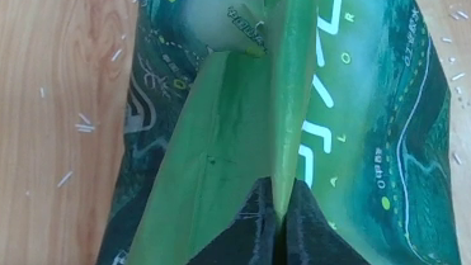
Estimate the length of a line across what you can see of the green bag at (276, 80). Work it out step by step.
Real size ≈ 13.5 cm
Edges: (132, 71), (448, 91)
Size in pixels = sqrt((448 - 132)^2 + (91 - 71)^2) = 317 px
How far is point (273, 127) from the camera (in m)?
0.129
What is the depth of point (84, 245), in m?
0.310
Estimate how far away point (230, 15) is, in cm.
17.4
